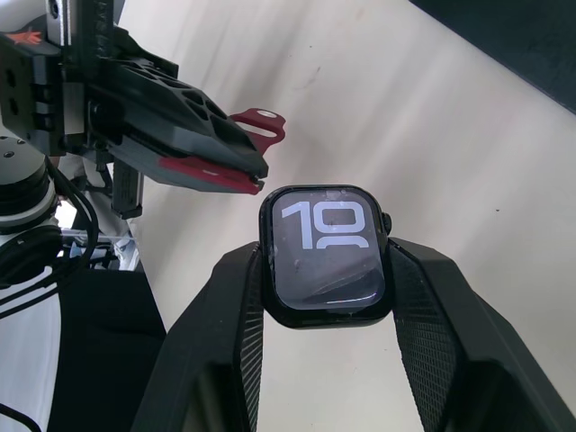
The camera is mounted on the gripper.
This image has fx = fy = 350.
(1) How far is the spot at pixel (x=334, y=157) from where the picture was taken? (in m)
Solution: 0.177m.
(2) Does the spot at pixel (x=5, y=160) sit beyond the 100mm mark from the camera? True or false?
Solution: True.
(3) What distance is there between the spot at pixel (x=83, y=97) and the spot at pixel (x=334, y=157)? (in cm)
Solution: 11.1cm.
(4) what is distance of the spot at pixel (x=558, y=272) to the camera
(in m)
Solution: 0.104m.
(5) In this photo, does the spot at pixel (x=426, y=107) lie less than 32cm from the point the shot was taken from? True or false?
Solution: True.
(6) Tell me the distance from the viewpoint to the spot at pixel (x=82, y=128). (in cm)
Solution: 12.9cm.
